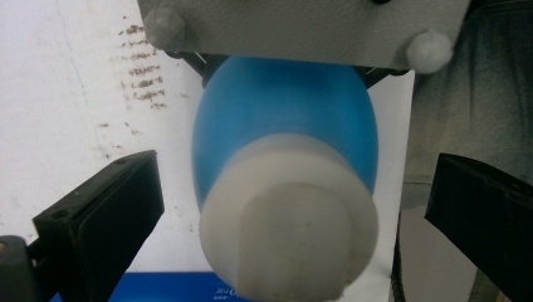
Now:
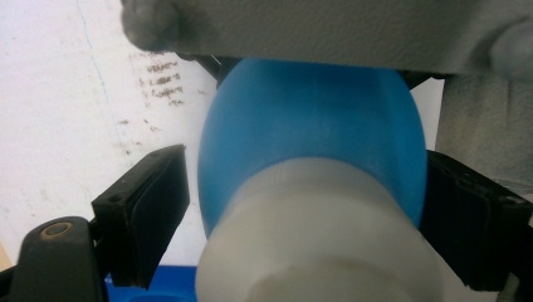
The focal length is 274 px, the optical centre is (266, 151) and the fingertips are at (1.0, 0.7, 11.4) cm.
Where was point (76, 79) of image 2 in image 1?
[53, 82]
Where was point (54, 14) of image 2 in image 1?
[32, 15]
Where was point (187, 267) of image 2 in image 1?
[167, 272]
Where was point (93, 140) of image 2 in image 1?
[71, 144]
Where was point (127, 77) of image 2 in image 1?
[108, 80]
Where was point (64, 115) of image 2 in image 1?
[40, 118]
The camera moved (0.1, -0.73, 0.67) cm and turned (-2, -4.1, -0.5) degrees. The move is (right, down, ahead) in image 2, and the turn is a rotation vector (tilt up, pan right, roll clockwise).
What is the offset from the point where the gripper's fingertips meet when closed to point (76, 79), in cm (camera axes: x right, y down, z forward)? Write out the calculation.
Match in image 1: (53, 82)
Lens distortion: small
Without the rotation = (53, 82) rotated by (2, 4.1, 0.5) degrees = (82, 74)
Shift in x = 82 - 76 = 6 px, too small to triangulate
Estimated depth ~ 25.5 cm
Right of the camera ~ -18.0 cm
Down from the camera ~ -6.7 cm
From the fingertips = (right, down, depth) - fingertips = (-18.0, -6.7, 25.5) - (1.0, 0.7, 11.4) = (-19.0, -7.4, 14.1) cm
Would the fingertips close on that exact spot? no
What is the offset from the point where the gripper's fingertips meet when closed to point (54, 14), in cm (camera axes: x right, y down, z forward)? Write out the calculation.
Match in image 1: (32, 15)
Lens distortion: small
Without the rotation = (32, 15) rotated by (2, 4.1, 0.5) degrees = (61, 9)
Shift in x = 61 - 54 = 7 px, too small to triangulate
Estimated depth ~ 23.5 cm
Right of the camera ~ -18.4 cm
Down from the camera ~ -11.9 cm
From the fingertips = (right, down, depth) - fingertips = (-18.4, -11.9, 23.5) - (1.0, 0.7, 11.4) = (-19.4, -12.6, 12.1) cm
Would the fingertips close on that exact spot? no
